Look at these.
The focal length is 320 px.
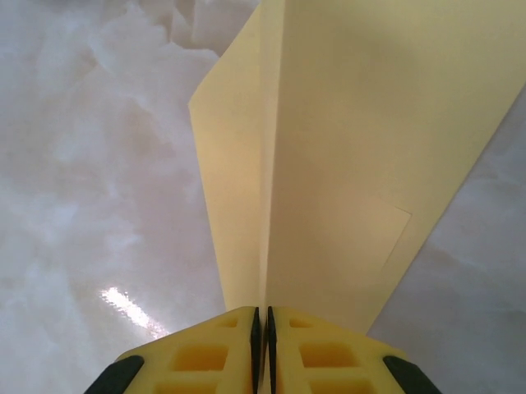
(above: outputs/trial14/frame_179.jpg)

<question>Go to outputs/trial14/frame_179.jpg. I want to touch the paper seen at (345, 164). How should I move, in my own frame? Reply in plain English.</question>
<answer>0.027m to the right, 0.037m up and 0.032m forward in the hand's frame.</answer>
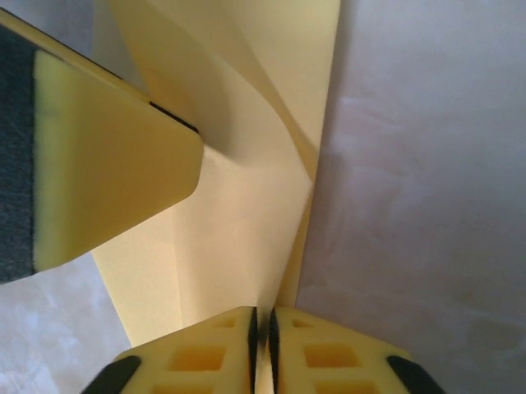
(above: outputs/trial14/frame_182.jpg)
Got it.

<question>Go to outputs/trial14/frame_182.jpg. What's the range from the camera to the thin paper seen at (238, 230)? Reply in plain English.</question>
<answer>The thin paper seen at (238, 230) sits about 0.097m away.</answer>
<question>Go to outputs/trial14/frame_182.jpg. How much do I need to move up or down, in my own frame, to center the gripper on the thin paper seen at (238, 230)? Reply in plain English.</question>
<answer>0.022m up in the wrist view.</answer>
